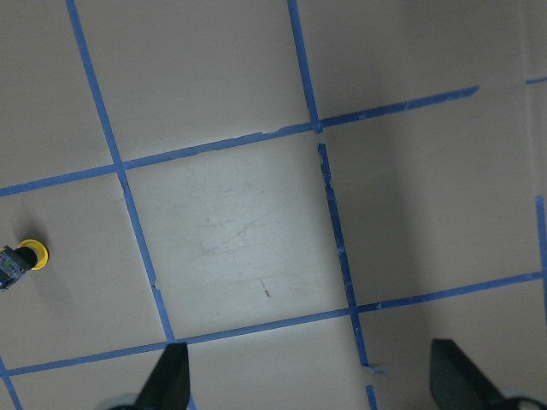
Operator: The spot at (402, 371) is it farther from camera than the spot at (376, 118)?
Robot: yes
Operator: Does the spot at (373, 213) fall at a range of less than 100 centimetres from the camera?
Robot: yes
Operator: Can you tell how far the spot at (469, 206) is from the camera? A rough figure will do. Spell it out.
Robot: forty-seven centimetres
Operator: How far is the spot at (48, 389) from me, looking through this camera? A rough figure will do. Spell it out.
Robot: fifty-four centimetres
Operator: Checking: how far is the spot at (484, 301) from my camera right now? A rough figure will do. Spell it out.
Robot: fifty centimetres
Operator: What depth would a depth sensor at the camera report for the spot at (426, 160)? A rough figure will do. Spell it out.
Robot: forty-six centimetres
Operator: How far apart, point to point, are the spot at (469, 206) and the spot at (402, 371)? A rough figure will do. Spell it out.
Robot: twenty-three centimetres
